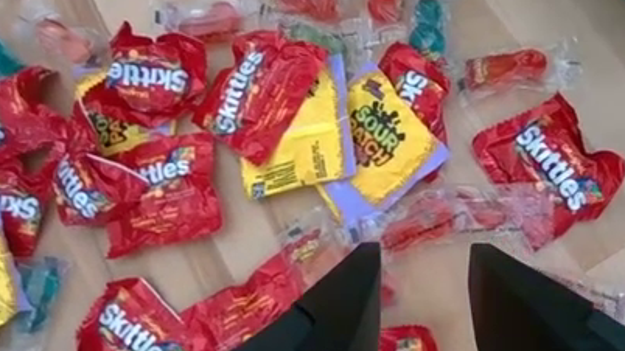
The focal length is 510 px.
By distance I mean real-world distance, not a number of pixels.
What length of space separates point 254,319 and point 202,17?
20.4cm

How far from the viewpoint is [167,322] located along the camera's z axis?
32.7cm

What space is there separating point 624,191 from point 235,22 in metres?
0.274

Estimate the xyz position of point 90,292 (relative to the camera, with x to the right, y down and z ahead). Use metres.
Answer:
(-0.144, 0.077, 0.351)

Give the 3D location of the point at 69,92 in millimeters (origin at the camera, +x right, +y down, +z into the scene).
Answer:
(-172, -60, 383)

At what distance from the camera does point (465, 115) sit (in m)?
0.310

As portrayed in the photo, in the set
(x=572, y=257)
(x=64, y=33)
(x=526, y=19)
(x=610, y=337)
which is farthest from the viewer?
(x=64, y=33)

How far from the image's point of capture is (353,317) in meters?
0.070

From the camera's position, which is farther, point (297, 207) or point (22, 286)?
point (22, 286)

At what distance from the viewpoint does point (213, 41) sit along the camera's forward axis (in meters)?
0.360

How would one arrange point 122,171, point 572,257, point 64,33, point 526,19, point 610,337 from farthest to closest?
point 64,33 > point 122,171 > point 526,19 > point 572,257 > point 610,337

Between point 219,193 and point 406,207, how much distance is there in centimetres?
12.4

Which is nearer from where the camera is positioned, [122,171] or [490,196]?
[490,196]

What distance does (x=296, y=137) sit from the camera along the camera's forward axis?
1.041 ft

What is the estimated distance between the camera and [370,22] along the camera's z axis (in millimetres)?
329

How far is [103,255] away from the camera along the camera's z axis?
0.353 meters

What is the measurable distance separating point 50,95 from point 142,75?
0.286 ft

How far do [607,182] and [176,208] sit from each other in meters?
0.261

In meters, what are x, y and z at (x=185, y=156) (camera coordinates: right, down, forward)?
(-0.081, -0.013, 0.340)

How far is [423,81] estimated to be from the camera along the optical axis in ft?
0.998

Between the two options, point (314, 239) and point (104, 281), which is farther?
point (104, 281)

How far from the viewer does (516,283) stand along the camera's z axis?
0.080 meters

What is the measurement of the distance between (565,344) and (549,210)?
0.796ft
